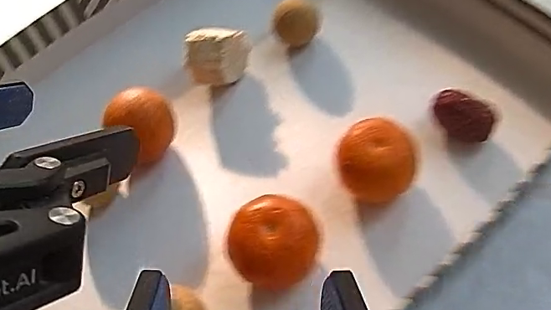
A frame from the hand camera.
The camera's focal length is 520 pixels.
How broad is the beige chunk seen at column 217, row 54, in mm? 29mm
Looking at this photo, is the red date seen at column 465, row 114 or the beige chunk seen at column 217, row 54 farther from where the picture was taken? The beige chunk
